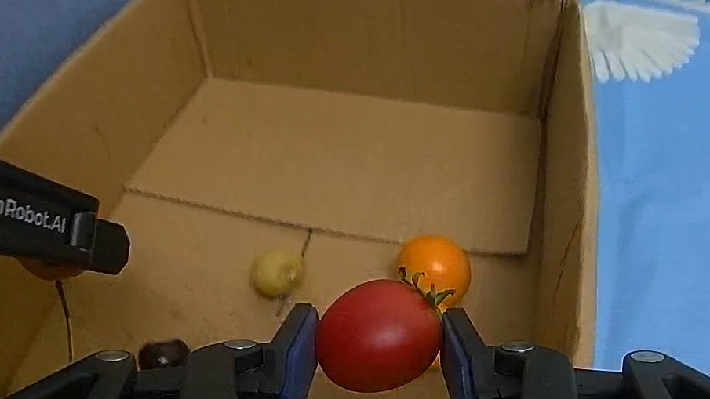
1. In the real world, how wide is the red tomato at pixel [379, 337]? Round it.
About 1 inch
